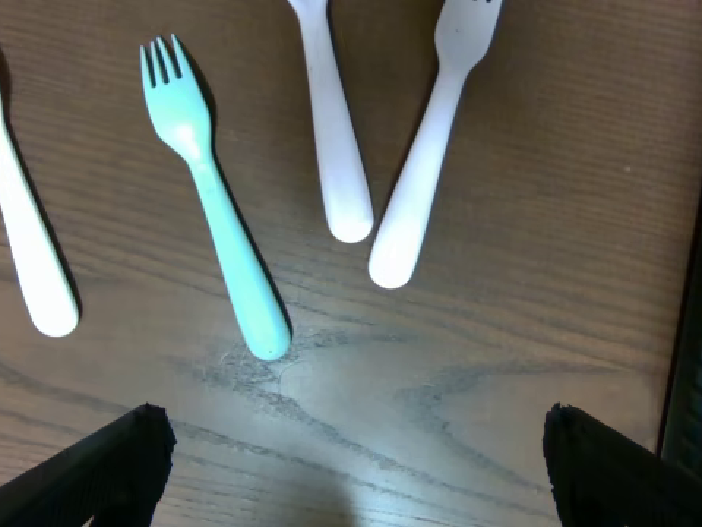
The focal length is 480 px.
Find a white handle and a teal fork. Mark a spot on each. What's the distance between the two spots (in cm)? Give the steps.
White handle: at (399, 239), depth: about 22.7 cm
Teal fork: at (179, 111), depth: about 21.2 cm
Gap across the image: about 11.5 cm
Depth gap = 22.7 - 21.2 = 1.5 cm
Straight-line distance = sqrt(gap across the image^2 + depth gap^2) = sqrt(11.5^2 + 1.5^2) = 11.6 cm
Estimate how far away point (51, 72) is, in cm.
22.0
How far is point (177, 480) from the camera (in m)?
0.252
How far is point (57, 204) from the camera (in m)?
0.229
